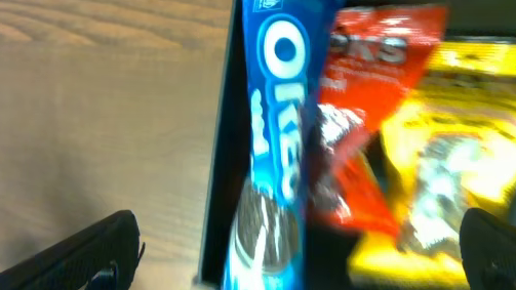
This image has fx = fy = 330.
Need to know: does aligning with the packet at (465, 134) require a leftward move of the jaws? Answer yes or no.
no
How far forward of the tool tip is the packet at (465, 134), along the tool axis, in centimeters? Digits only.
9.5
